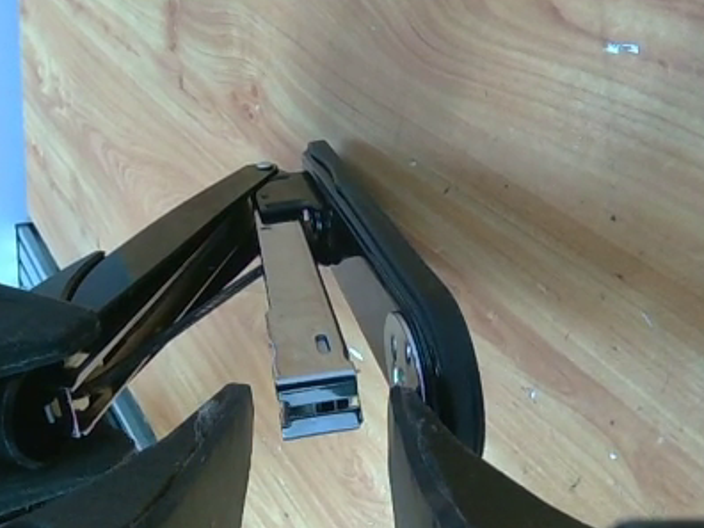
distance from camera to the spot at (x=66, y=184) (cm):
57.8
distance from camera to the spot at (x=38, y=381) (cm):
14.3
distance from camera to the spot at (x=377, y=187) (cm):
25.2
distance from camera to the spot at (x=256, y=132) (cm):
31.6
